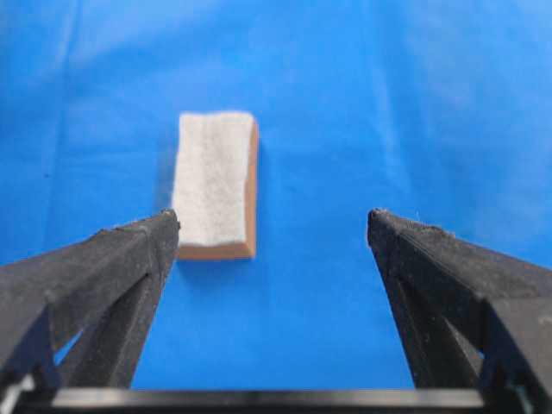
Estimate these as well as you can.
Q: Relative to the camera, is the spot at pixel (531, 241) farther off than the spot at pixel (304, 49)?
A: no
Q: how far the spot at pixel (466, 103) from the spot at pixel (142, 249)
A: ~0.359 m
Q: depth from camera for the spot at pixel (454, 395)
A: ~0.089 m
Q: How long would a straight line from the spot at pixel (236, 255) to the spot at pixel (304, 49) be?
A: ~0.199 m
